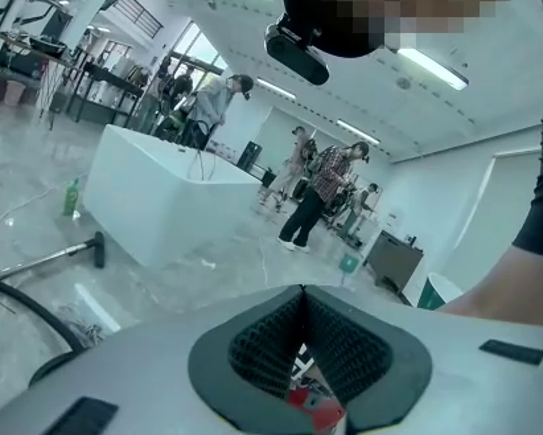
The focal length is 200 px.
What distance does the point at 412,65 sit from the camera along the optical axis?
5.865 ft

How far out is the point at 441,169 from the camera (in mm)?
2885

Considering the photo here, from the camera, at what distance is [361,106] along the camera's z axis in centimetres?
375.6

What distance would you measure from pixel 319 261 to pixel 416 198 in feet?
8.408

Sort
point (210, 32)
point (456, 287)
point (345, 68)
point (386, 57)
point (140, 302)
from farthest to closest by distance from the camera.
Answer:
point (210, 32) > point (345, 68) > point (386, 57) > point (456, 287) > point (140, 302)

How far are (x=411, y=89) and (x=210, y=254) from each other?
10.719ft

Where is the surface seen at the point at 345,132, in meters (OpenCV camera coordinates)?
(1.975, -2.278, 4.867)

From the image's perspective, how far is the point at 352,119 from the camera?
168.74 inches

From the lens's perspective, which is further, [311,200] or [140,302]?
[311,200]

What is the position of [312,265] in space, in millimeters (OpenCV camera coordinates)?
(483, 582, 2391)

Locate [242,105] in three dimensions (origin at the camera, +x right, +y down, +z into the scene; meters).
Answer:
(-0.919, -3.227, 5.309)

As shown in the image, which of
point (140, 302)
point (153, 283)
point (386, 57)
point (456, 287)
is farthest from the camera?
point (386, 57)

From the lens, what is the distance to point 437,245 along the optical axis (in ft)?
7.965

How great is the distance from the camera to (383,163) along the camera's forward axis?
4.775 metres

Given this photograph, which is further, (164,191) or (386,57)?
(386,57)

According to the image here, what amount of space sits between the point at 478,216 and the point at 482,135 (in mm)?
1239

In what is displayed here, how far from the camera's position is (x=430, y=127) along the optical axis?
2863 millimetres

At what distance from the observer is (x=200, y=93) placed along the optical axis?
5.831ft

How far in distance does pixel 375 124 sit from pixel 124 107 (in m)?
5.474

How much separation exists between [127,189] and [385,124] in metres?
4.902

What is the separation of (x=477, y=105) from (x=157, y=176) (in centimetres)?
357.4

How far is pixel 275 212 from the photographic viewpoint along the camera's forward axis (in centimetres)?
395.5

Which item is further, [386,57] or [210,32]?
[210,32]
